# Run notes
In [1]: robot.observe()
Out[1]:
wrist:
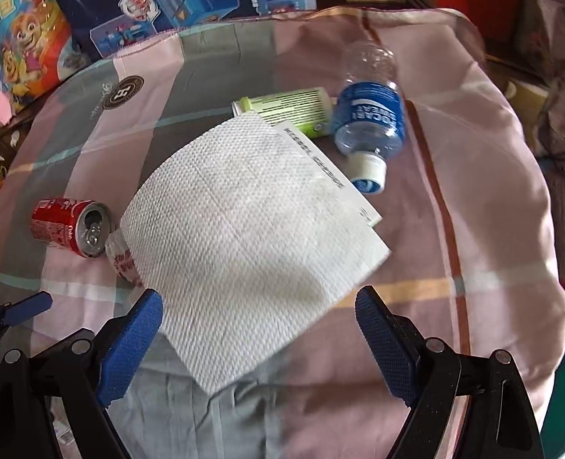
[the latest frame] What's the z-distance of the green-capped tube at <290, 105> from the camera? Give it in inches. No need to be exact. ~9 inches
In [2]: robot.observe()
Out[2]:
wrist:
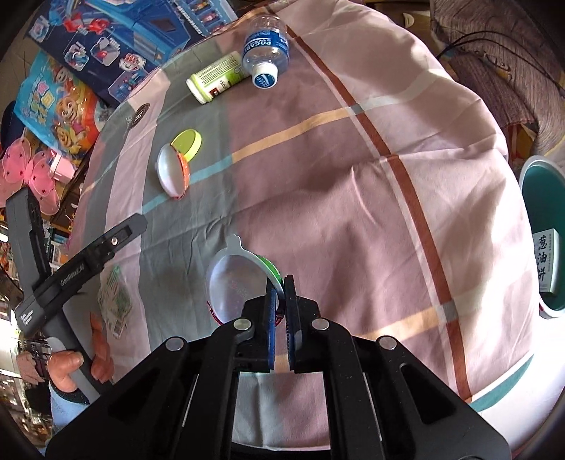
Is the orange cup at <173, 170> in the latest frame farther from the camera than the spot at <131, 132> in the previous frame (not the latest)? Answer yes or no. no
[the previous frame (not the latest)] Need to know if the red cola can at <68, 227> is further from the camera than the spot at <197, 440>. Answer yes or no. yes
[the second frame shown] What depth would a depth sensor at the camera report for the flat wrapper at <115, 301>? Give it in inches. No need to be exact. ~8 inches
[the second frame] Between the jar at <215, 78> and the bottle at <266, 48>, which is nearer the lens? the bottle
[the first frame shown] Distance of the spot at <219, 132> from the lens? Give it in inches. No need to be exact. ~7 inches
